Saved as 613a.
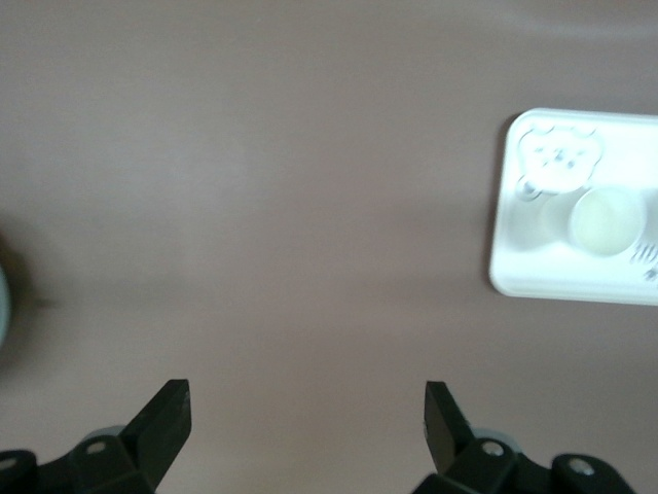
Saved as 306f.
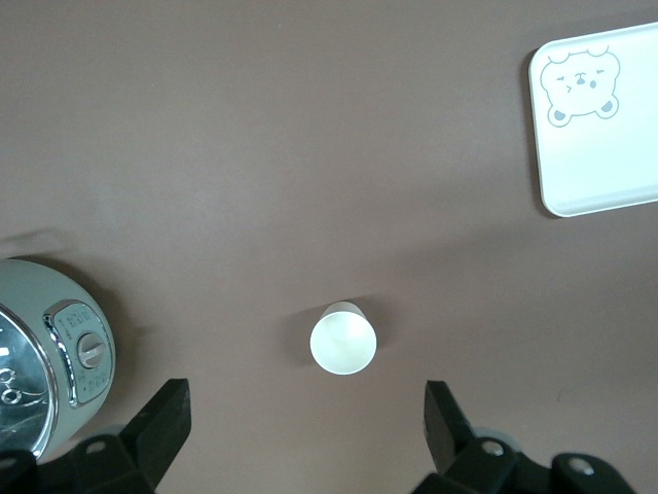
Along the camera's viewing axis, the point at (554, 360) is 22.0 in out.
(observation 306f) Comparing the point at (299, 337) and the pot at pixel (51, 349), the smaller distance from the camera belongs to the pot at pixel (51, 349).
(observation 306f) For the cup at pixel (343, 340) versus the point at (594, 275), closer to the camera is the cup at pixel (343, 340).
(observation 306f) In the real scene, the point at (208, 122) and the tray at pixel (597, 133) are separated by 19.9 in, point to point.
